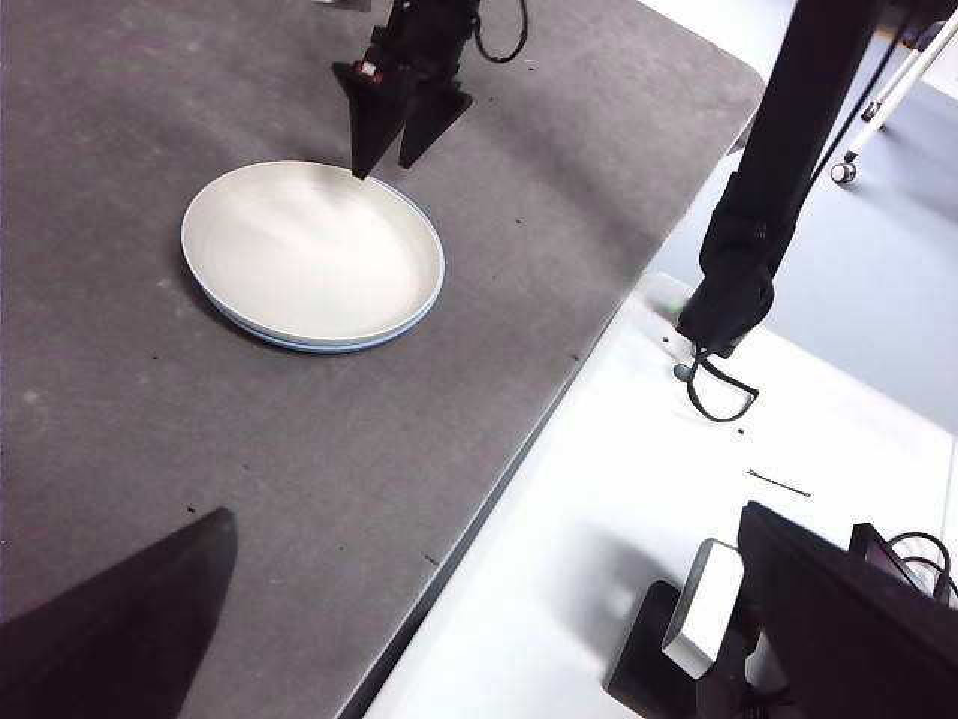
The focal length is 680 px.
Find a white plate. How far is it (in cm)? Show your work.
Pixel: (318, 258)
Edge pixels: (182, 238), (441, 275)
Span in the image = √((441 - 182)² + (275 - 238)²) = 262 px
True span ≈ 20.2 cm
Distance = focal length · true span / span in the image = 680 · 20.2 / 262 = 52.4 cm
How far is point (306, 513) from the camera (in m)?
0.458
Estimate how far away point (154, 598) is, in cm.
9.6
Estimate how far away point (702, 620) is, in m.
0.353
